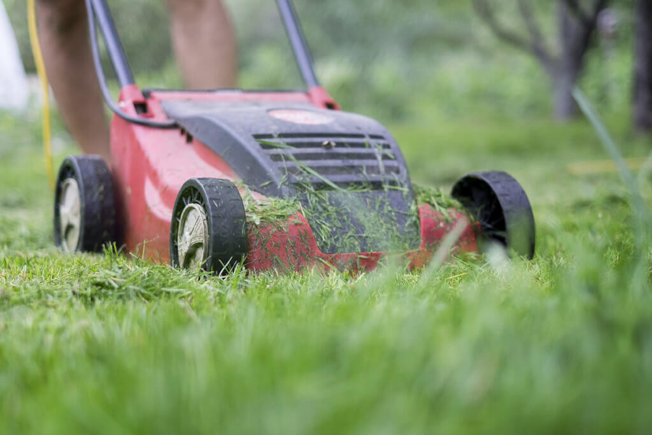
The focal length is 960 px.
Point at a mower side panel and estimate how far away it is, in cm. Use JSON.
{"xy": [154, 179], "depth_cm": 130.6}
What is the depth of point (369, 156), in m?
1.31
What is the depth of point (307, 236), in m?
1.16
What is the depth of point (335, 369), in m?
0.81
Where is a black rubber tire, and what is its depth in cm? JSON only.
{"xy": [88, 202], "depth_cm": 138.1}
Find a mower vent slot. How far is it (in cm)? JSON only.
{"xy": [333, 160], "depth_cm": 127.7}
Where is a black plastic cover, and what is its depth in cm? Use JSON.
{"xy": [315, 167], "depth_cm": 125.3}
